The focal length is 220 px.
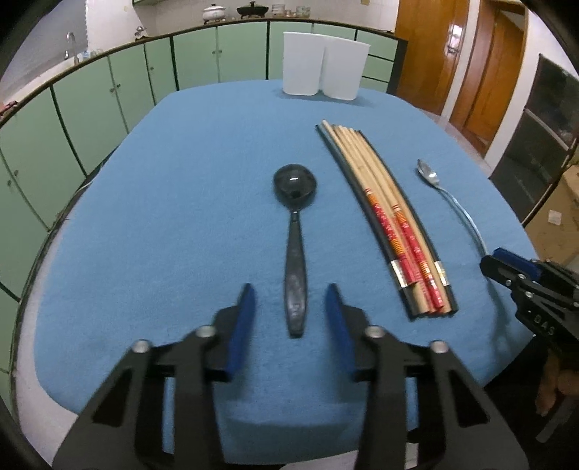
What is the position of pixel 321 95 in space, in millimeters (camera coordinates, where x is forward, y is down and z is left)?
(358, -269, -59)

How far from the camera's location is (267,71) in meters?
1.606

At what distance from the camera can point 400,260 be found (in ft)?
0.449

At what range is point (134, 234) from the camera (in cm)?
14.9

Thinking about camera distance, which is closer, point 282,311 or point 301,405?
point 301,405

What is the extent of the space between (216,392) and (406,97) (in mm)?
3018

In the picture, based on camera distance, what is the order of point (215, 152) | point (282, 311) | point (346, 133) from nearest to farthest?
point (282, 311) < point (215, 152) < point (346, 133)

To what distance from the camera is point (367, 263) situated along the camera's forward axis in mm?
146

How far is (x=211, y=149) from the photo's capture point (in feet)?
0.730

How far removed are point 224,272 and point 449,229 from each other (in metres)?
0.198

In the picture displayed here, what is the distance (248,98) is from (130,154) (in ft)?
0.723

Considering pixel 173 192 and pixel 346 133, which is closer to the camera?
pixel 173 192

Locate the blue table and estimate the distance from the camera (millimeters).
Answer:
(180, 216), 162 millimeters

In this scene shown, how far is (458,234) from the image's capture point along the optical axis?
0.169m

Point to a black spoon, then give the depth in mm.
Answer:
[295, 249], 143 mm

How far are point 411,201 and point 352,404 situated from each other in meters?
0.178

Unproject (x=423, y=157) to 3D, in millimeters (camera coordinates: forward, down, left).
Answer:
(249, -109, -179)

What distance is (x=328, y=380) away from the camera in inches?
3.95

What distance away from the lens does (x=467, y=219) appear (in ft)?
0.585
